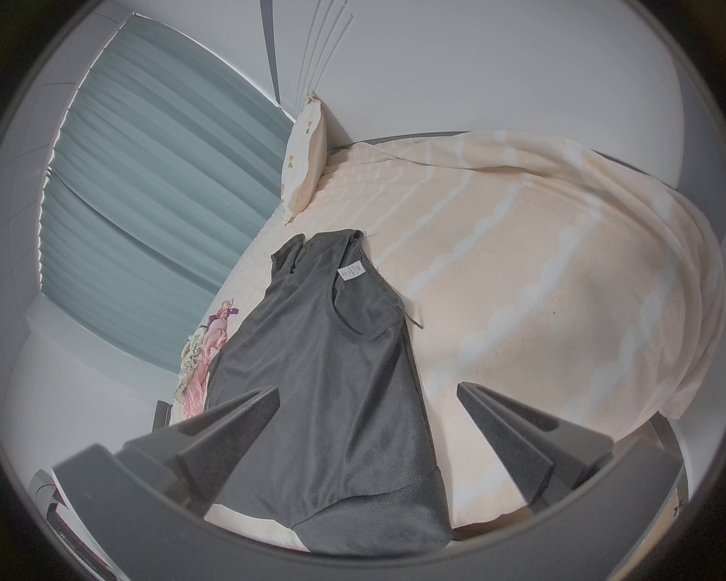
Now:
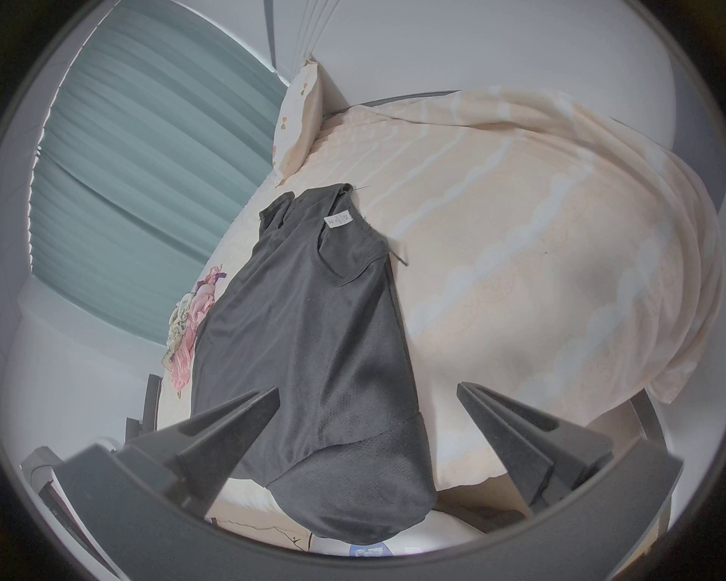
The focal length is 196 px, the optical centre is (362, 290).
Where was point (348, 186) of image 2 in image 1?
[359, 233]
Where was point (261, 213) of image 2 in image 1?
[273, 256]
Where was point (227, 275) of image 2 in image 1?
[239, 311]
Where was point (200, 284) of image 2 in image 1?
[212, 318]
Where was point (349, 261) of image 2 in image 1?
[364, 316]
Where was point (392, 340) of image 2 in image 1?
[411, 404]
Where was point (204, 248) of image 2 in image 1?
[213, 278]
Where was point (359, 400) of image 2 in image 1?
[382, 457]
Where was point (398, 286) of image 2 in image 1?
[414, 348]
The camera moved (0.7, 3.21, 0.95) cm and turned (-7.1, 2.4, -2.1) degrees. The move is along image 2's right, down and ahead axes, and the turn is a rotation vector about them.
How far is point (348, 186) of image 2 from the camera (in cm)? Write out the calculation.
In image 1: (359, 233)
Lens distortion: too large to triangulate
Depth by eye ~ 27.9 cm
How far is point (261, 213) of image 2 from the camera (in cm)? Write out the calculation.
In image 1: (273, 256)
Lens distortion: too large to triangulate
Depth by eye ~ 39.0 cm
